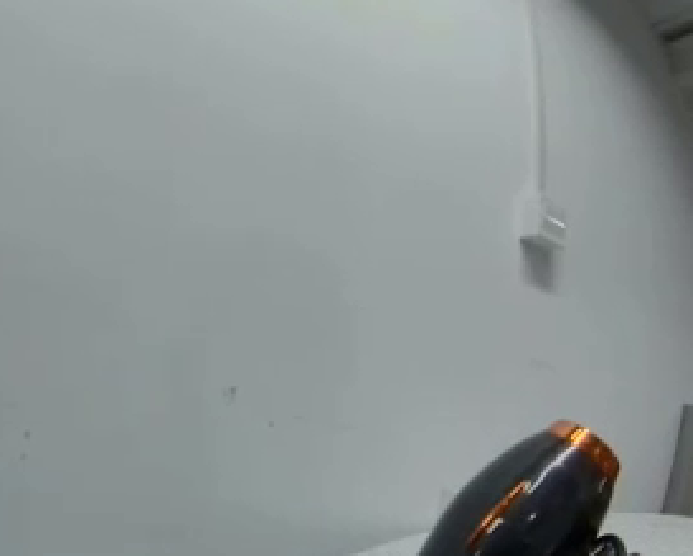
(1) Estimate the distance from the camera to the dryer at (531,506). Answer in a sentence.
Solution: The depth at the dryer at (531,506) is 16.3 centimetres.
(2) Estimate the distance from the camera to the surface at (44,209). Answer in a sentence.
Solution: The depth at the surface at (44,209) is 37.9 centimetres.
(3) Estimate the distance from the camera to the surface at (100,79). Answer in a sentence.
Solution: The depth at the surface at (100,79) is 42.9 centimetres.
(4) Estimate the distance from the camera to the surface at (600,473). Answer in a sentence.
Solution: The depth at the surface at (600,473) is 17.8 centimetres.
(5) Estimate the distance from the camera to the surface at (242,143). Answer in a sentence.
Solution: The depth at the surface at (242,143) is 49.5 centimetres.
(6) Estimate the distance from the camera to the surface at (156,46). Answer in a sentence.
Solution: The depth at the surface at (156,46) is 46.7 centimetres.
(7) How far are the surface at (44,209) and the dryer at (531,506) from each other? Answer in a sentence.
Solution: From the surface at (44,209) to the dryer at (531,506) it is 53.1 centimetres.
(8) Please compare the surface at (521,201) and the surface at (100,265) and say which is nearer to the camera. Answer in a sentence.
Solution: The surface at (521,201) and the surface at (100,265) differ in depth, and the closer of them is the surface at (100,265).
